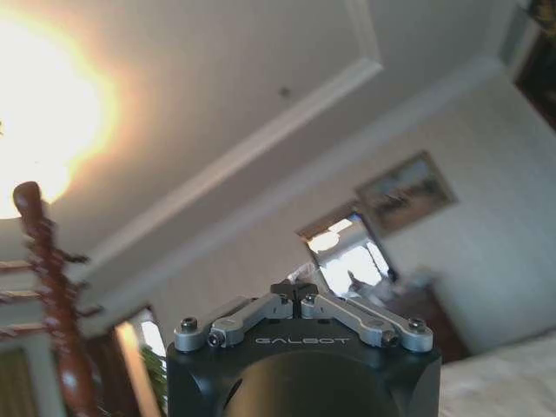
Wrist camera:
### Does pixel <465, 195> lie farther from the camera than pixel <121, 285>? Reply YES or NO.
NO.

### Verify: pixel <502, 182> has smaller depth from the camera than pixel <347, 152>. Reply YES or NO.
YES.

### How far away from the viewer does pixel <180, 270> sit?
4.53 m.

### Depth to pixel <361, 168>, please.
3.68 m.

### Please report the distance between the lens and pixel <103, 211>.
3.07 m.

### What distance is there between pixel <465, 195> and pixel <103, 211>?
3.39 m.

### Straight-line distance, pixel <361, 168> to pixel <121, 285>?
3.57 m.

